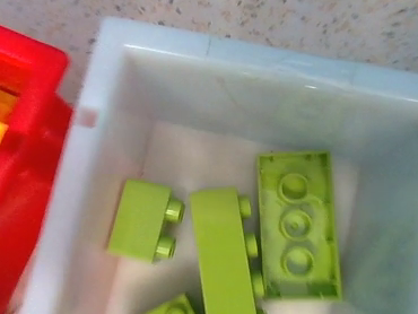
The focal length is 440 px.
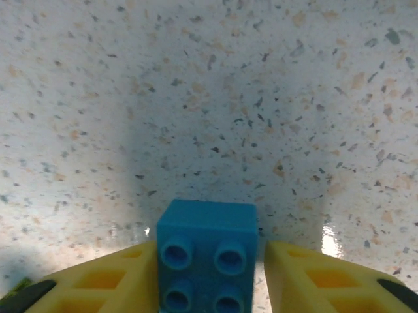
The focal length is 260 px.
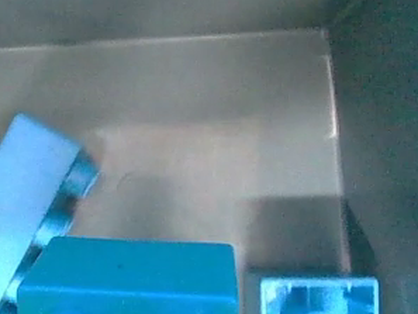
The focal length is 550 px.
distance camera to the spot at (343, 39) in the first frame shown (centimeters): 22.8
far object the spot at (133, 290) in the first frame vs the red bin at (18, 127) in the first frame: spot at (133, 290) in the first frame
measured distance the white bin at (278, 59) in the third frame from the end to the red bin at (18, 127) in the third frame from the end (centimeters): 8.5
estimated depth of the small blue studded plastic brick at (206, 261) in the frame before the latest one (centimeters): 7.9
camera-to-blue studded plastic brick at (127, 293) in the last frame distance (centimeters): 6.9
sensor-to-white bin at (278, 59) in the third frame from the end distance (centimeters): 14.2
